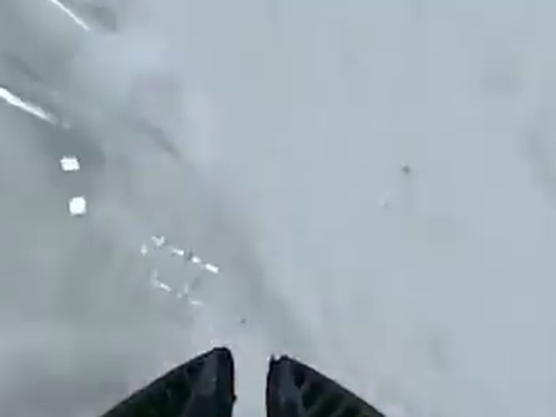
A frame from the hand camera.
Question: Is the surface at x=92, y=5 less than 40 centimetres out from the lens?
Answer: yep

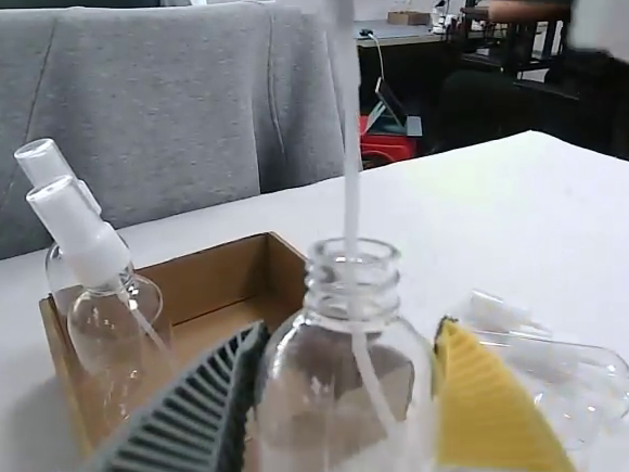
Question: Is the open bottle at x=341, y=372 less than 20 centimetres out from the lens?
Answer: yep

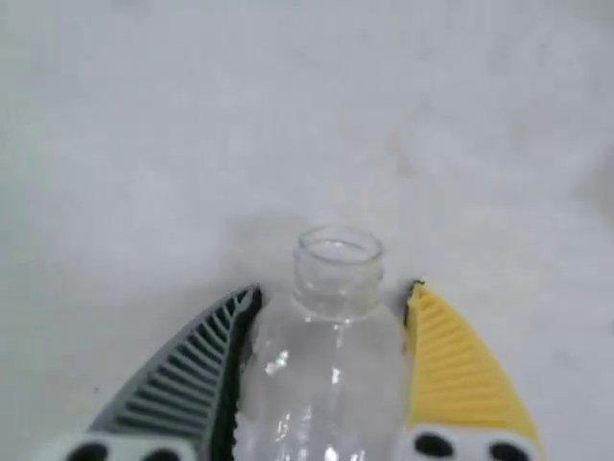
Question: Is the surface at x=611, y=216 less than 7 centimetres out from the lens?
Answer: nope

